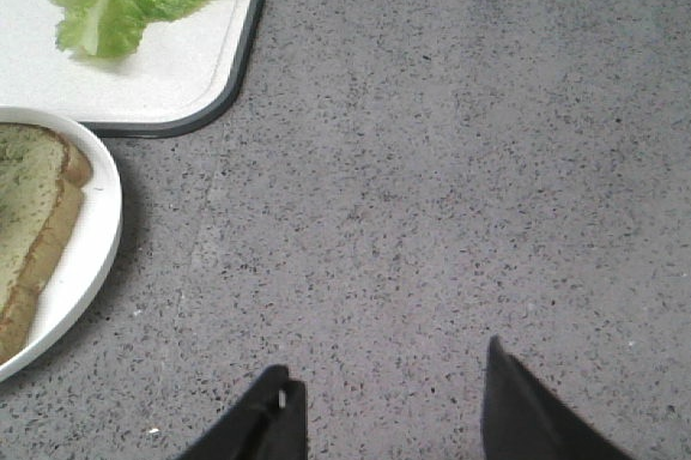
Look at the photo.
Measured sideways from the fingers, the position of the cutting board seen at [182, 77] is 13.1cm left.
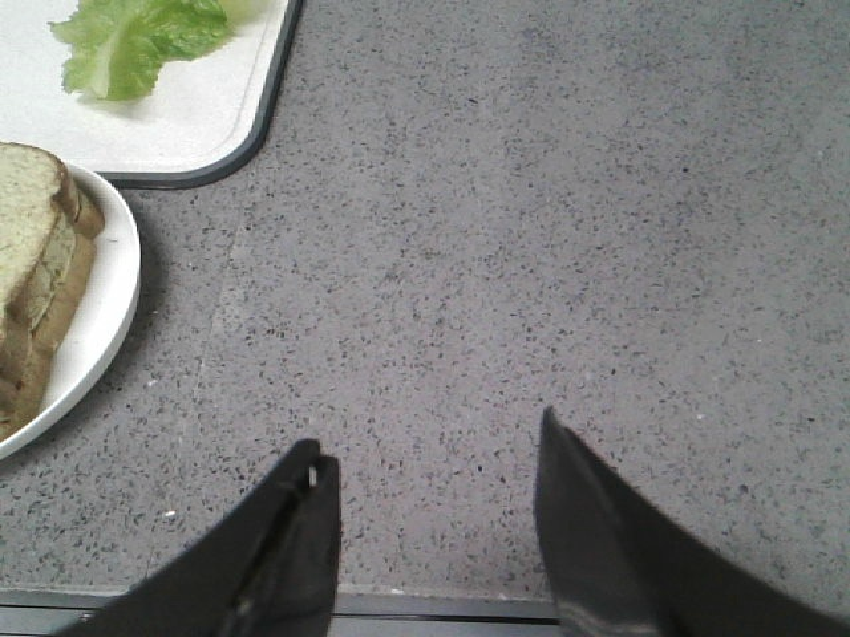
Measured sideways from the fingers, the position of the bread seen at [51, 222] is 17.2cm left.
